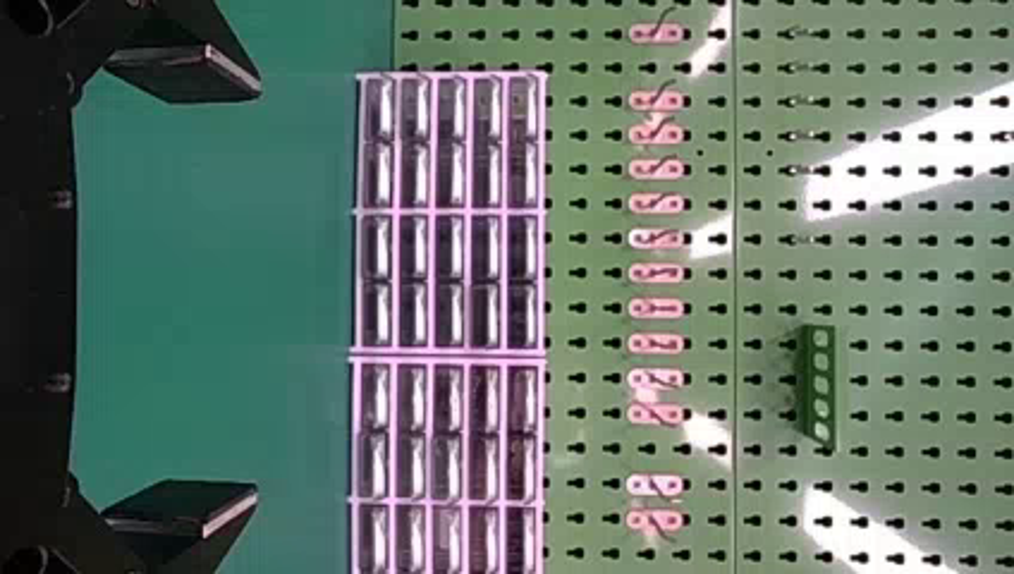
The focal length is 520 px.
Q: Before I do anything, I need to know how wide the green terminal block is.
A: roughly 5.0 centimeters
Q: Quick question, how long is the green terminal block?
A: I'd guess 15.8 centimeters.
